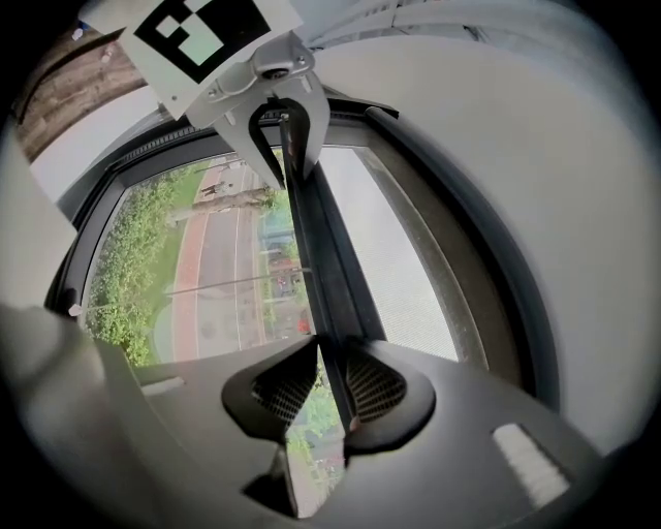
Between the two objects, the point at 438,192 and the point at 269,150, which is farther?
the point at 438,192

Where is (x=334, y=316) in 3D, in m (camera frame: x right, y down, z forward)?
(0.002, 0.040, 0.105)

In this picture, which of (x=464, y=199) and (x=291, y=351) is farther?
(x=464, y=199)

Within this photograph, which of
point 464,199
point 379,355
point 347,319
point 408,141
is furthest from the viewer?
point 408,141

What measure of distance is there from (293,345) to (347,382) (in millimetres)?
50

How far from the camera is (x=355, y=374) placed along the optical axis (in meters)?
0.082

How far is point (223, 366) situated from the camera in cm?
4.9

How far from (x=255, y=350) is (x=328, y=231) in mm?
95

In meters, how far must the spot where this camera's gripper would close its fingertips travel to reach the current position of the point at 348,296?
0.034

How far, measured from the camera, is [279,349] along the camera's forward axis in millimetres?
71

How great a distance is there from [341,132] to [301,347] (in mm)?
437

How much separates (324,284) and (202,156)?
423 millimetres

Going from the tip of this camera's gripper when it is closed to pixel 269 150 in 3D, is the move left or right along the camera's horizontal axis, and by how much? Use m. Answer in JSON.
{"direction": "left", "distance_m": 0.055}

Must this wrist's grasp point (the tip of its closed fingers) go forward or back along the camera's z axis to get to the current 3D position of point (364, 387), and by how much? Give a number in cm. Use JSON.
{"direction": "back", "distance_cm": 3.4}

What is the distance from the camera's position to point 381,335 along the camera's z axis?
0.095 meters

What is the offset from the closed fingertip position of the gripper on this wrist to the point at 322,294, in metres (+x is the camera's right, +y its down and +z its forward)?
(0.001, -0.028, 0.004)

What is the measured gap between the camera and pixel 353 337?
0.097 meters

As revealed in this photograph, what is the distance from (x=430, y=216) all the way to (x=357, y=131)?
29.0cm

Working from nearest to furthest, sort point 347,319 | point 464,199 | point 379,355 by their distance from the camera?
1. point 379,355
2. point 347,319
3. point 464,199

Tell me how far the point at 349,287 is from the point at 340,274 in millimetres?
12

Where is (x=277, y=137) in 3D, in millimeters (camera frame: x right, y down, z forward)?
(-123, -277, 289)

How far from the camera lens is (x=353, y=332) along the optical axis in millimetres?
100

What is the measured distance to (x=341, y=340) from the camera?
0.327ft

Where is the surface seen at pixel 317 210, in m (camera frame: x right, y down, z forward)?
(-0.012, -0.043, 0.131)

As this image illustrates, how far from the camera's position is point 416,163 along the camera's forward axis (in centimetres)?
22.1

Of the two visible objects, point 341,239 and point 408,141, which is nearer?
point 341,239

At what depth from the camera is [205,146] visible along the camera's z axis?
0.248m
